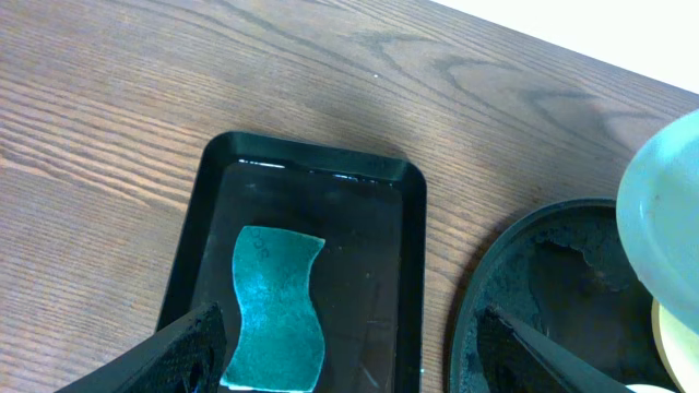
Operator: How far off is the sponge from the hand's fingertips?
a: 0.183m
b: 0.094m
Robot: a
Operator: How should I move, left or right, to get my gripper in line with the small rectangular black tray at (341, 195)?
a: right
b: left
Robot: b
Operator: How far sideways must you move the gripper to be aligned with the light blue plate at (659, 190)?
a: 0.220m left
b: 0.220m right
Robot: b
Operator: I need the approach-axis distance from the fingertips to the light blue plate.
a: 0.417m
b: 0.158m
c: 0.257m
Robot: b
Operator: how far do the fingers have to go forward to get to the small rectangular black tray
a: 0.227m
b: 0.105m
c: 0.154m
Robot: a
